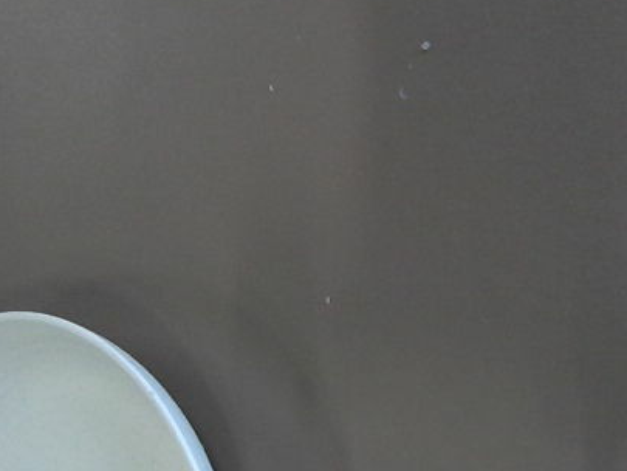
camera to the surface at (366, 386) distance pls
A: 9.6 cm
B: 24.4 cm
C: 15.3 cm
B
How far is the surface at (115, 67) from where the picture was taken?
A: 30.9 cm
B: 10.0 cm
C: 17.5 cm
A
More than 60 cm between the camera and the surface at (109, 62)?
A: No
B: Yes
A
